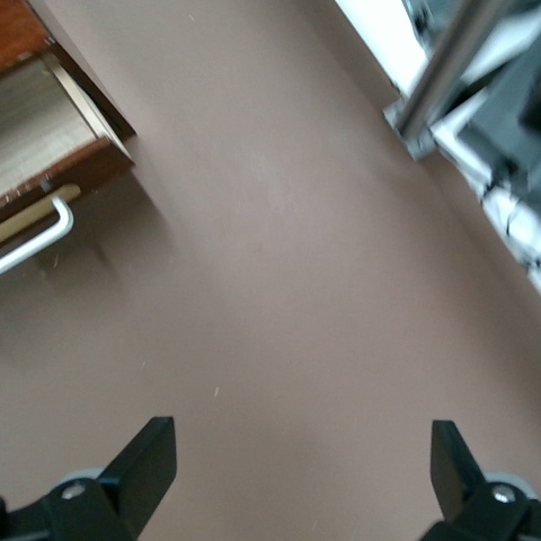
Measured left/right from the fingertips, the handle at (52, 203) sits 27cm to the left.
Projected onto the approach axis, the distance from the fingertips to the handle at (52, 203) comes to 28cm.
